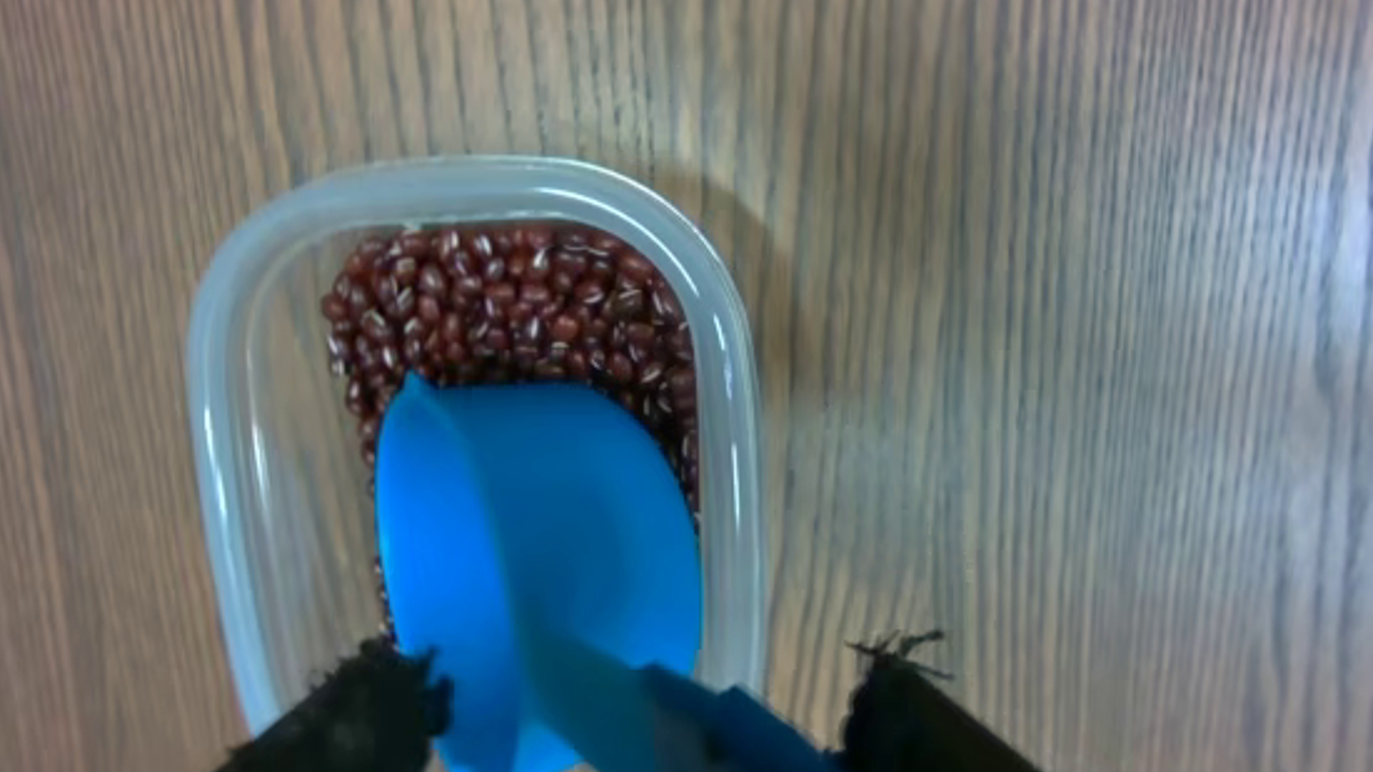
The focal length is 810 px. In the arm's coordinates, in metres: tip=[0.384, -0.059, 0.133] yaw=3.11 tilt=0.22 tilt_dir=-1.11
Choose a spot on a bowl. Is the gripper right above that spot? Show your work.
Bowl: at (250, 288)
Spot straight below the gripper: (692, 446)
Error right in the picture ≈ -0.089 m
Error up in the picture ≈ 0.037 m
Picture right, in the arm's axes = (cos(yaw), sin(yaw)) = (cos(3.11), sin(3.11)) = (-1.000, 0.032)
Picture up, in the arm's axes = (-sin(yaw), cos(yaw)) = (-0.032, -1.000)
Move = error right × picture right + error up × picture up = -0.089 × (-1.000, 0.032) + 0.037 × (-0.032, -1.000) = (0.088, -0.040) m
Goal = tip + move = (0.384, -0.059) + (0.088, -0.040) = (0.472, -0.099) m
Distance to move = √(0.088² + (-0.040)²) = 0.097 m
Lined up (within 0.02 m)? 0.097 ≥ 0.02, so no
